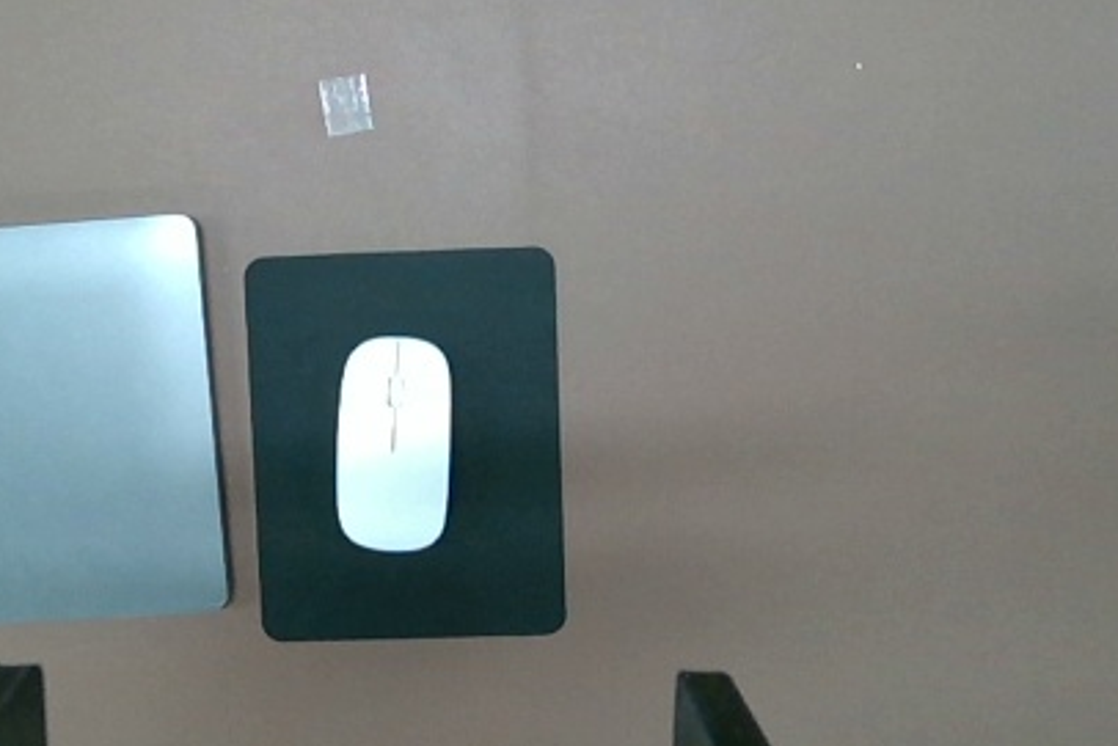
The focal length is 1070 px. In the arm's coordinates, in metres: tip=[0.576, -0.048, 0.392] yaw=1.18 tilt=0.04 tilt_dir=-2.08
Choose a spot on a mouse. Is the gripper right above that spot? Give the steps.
Mouse: pixel (395, 419)
Going straight down, the gripper lands at: (444, 348)
Error right in the image ≈ -0.024 m
Error up in the image ≈ -0.033 m
Image right, in the arm's axes = (cos(yaw), sin(yaw)) = (cos(1.18), sin(1.18)) = (0.381, 0.925)
Image up, in the arm's axes = (-sin(yaw), cos(yaw)) = (-0.925, 0.381)
Move = error right * image right + error up * image up = -0.024 * (0.381, 0.925) + (-0.033) * (-0.925, 0.381) = (0.021, -0.035) m
Target = tip + move = (0.576, -0.048) + (0.021, -0.035) = (0.597, -0.083) m
Distance to move = sqrt(0.021^2 + (-0.035)^2) = 0.041 m
Lined up (within 0.02 m)? 0.041 >= 0.02, so no
